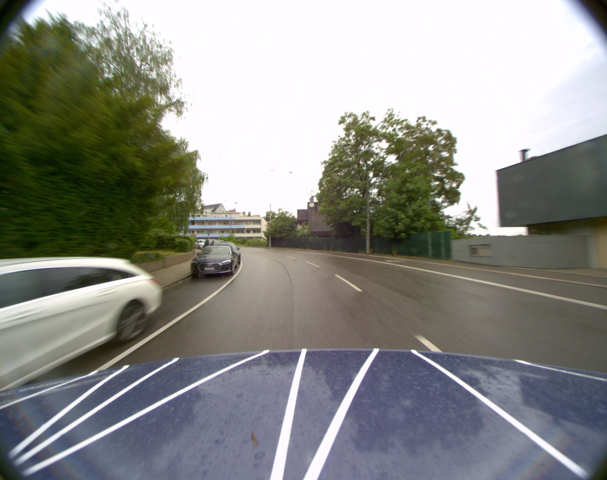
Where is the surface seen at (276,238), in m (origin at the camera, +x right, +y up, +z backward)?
(-5.42, 0.86, -41.39)

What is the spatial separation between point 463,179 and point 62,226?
27.6 meters

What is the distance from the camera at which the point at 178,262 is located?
12920mm

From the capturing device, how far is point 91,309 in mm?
2866

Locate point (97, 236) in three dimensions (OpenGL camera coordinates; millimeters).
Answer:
(-6613, 181, -6799)

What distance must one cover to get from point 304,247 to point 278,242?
8144mm

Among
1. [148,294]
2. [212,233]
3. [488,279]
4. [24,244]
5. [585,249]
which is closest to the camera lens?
[148,294]

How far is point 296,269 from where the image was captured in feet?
40.1

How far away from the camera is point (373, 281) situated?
800 centimetres

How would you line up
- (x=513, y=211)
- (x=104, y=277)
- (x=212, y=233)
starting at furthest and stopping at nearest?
(x=212, y=233) → (x=513, y=211) → (x=104, y=277)

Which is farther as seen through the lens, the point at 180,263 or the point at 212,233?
the point at 212,233

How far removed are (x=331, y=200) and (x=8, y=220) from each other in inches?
819

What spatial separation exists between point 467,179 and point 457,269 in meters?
16.0

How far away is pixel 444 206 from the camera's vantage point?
83.3 feet

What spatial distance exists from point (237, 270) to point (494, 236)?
1478 centimetres

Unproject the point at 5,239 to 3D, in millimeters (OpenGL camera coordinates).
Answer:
(-6718, 69, -4781)

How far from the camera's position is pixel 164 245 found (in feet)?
55.2

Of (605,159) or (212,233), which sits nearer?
(605,159)

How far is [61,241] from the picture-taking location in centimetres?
587

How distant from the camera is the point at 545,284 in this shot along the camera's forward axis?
6.76 meters

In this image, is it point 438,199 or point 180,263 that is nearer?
point 180,263

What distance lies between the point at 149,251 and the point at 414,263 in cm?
1859

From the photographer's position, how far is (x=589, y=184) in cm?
942
